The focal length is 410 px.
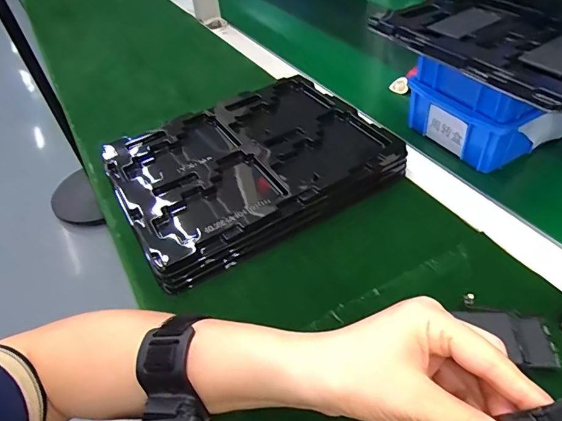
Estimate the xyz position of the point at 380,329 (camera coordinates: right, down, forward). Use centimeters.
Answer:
(5.4, 6.5, 22.2)

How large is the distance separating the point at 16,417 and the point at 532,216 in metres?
0.508

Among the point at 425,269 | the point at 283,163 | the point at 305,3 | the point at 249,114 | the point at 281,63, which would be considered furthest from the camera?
the point at 305,3

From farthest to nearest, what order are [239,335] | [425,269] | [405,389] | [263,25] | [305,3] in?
[305,3] → [263,25] → [425,269] → [239,335] → [405,389]

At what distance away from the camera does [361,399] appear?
0.208 meters

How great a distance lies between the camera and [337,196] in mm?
403

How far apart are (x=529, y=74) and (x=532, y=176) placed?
19.6 cm

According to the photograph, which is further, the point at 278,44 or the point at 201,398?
the point at 278,44

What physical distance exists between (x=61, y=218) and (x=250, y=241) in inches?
51.60

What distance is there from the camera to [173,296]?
360mm

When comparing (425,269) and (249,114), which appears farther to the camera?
(249,114)

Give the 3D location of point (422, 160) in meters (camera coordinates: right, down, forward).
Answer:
(0.151, -0.053, 0.439)

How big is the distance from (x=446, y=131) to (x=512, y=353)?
0.854ft

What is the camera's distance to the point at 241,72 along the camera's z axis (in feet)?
2.558

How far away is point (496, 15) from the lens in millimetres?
415

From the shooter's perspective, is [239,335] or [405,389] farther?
[239,335]

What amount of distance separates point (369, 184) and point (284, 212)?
0.325 ft

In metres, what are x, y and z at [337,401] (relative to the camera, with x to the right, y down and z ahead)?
(0.029, 0.100, 0.214)

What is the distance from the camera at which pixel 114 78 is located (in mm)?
732

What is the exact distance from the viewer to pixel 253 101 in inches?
19.76

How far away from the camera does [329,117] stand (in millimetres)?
478

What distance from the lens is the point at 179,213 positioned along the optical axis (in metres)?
0.399

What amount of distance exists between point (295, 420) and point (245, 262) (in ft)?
0.487
